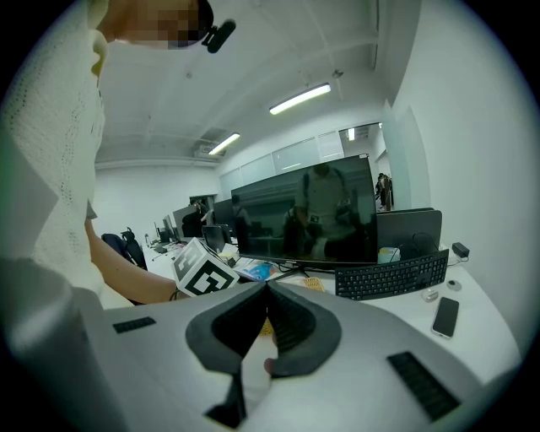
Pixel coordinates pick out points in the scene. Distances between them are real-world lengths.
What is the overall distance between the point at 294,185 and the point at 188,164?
4.488 meters

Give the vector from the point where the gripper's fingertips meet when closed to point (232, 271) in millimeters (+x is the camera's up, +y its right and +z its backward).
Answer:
(-26, -48, -68)

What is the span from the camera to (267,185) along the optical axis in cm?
52.9

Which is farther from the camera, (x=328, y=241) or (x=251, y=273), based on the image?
(x=251, y=273)

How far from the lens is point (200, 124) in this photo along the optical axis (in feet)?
8.658

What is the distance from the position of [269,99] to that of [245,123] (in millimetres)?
1028

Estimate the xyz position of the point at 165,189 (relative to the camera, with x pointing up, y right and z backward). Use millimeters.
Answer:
(832, -3094, -3123)

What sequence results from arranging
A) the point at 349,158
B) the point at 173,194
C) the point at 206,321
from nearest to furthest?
the point at 206,321 → the point at 349,158 → the point at 173,194

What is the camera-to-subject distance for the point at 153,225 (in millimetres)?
2828

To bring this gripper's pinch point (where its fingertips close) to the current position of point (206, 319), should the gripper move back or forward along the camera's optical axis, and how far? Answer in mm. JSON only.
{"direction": "back", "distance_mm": 59}

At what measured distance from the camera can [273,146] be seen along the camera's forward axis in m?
2.992

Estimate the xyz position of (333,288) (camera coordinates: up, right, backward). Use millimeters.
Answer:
(-275, 248, -426)

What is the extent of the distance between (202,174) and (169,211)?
169.6 cm

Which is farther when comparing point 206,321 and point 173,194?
point 173,194

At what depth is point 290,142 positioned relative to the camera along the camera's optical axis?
276.0cm

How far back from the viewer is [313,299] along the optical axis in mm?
68

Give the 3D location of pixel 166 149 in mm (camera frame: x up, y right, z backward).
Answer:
(2006, -3057, -2891)

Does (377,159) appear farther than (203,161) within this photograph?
No

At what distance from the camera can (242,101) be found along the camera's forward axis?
2.302 meters

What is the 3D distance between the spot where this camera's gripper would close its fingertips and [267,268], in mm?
556

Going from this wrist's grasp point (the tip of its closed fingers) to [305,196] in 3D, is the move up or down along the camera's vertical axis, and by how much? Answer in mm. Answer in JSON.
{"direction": "up", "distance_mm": 129}

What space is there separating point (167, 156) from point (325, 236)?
4.367 metres

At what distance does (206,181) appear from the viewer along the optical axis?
4.165 m

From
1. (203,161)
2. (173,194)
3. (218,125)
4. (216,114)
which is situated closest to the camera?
(216,114)

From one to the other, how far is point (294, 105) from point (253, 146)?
151.1 centimetres

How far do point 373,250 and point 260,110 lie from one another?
389.4cm

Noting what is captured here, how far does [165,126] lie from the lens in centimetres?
216.1
